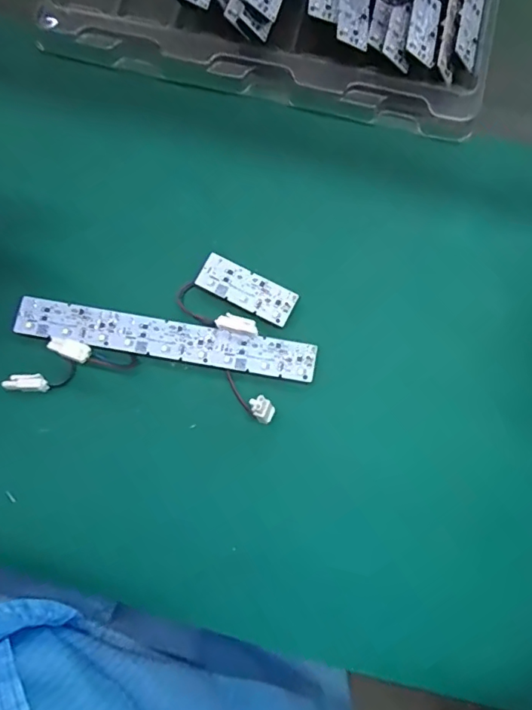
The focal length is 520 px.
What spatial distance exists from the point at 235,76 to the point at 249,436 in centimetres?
28.2

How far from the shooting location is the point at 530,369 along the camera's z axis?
44.5 centimetres

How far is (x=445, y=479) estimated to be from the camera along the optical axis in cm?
47.6

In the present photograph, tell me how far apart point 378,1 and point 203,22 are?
0.428 ft

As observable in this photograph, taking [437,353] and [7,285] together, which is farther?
[437,353]

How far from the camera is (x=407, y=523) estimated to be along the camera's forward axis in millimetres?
483

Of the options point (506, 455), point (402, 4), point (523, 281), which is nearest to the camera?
point (402, 4)

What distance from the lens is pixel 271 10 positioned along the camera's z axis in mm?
356

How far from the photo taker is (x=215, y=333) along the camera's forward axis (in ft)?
1.12

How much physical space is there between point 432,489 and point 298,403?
0.15m

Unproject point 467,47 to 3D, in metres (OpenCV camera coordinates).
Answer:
(0.144, -0.219, 0.357)

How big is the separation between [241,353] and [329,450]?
0.17 m

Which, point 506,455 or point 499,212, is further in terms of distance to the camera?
point 506,455

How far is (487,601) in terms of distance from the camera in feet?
1.51

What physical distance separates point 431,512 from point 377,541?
56 mm

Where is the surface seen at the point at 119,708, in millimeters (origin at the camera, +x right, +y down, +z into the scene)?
(-73, 175, 273)

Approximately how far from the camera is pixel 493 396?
458mm

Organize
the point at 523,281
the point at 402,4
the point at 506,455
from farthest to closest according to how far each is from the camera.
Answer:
the point at 506,455 > the point at 523,281 > the point at 402,4

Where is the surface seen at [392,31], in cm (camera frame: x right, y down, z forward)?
(8.8, -22.6, 35.2)

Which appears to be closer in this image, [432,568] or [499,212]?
[499,212]

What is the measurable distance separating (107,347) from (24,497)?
0.471ft

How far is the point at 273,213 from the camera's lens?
441mm

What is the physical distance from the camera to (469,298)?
0.43 metres
